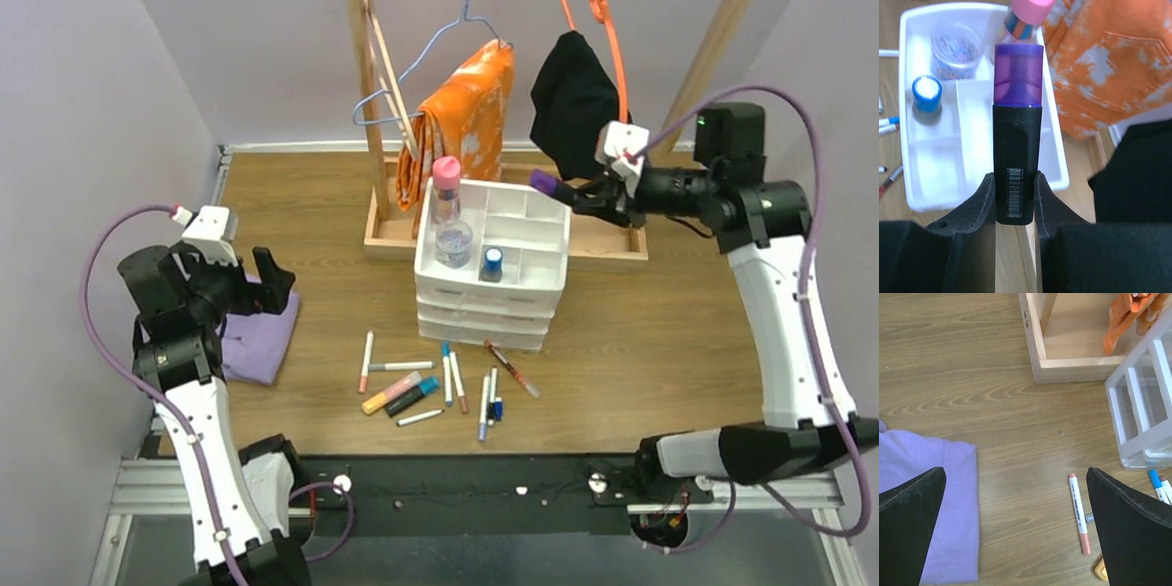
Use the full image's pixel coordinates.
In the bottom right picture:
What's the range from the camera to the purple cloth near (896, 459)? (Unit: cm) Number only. 33.9
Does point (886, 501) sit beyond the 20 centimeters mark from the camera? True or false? False
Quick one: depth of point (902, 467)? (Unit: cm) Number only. 34.1
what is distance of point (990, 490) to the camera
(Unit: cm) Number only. 38.9
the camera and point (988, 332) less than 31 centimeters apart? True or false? False
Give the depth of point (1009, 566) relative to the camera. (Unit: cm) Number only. 36.0
